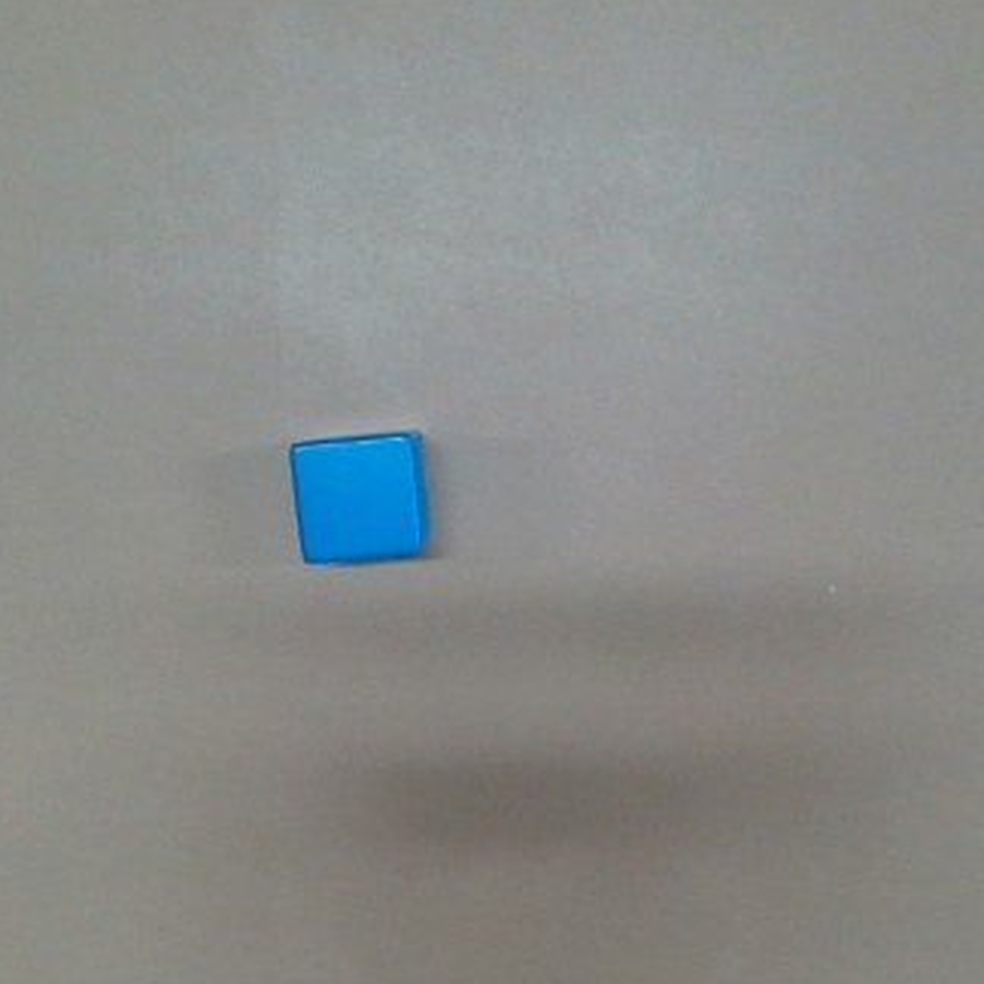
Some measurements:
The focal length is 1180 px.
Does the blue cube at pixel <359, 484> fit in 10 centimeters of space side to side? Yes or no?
yes
